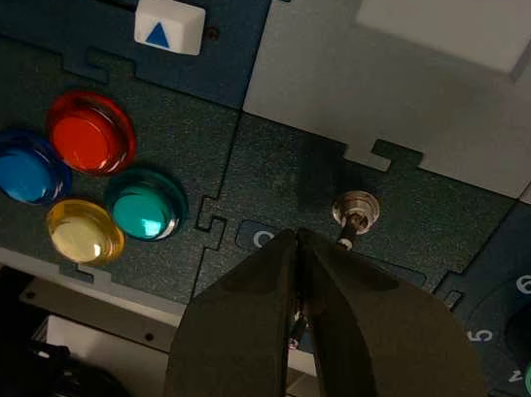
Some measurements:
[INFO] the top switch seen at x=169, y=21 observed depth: 12.1 centimeters
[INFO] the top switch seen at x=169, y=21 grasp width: 2.0 centimeters
